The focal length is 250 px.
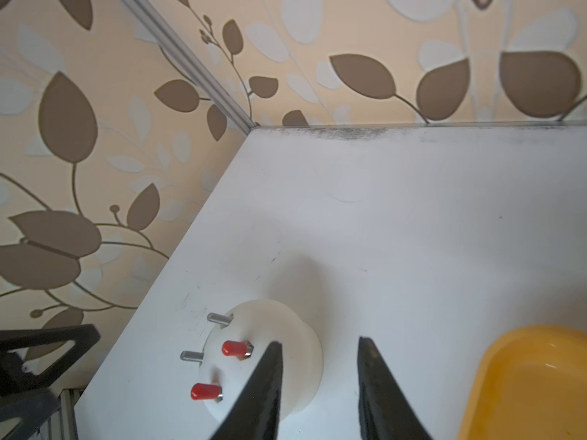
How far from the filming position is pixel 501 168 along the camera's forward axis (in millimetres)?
276

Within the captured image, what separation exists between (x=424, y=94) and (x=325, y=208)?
0.723ft

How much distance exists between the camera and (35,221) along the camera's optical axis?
51.9cm

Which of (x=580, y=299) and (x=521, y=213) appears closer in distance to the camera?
(x=580, y=299)

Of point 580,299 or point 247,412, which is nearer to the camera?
point 247,412

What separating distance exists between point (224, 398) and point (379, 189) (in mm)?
304

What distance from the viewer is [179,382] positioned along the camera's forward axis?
16.71 inches

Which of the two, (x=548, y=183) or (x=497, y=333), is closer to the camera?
(x=497, y=333)

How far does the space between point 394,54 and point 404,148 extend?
0.405ft

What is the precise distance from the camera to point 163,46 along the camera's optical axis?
0.583m

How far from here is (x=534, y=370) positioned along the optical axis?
0.189 metres

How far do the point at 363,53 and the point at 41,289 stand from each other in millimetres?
732

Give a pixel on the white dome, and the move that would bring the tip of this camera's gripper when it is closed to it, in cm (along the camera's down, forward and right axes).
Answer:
(300, 362), offset (8.7, 16.0, -0.1)

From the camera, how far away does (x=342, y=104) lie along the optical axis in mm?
458

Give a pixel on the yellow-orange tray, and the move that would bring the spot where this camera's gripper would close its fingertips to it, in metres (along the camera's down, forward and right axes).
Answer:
(529, 365), offset (0.066, 0.097, 0.190)

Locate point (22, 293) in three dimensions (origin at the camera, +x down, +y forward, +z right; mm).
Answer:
(132, 533, -520)

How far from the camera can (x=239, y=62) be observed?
1.723ft

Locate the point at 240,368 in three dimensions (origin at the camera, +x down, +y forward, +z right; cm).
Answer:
(12.5, 23.1, -4.6)

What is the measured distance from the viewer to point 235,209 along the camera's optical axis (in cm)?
56.1
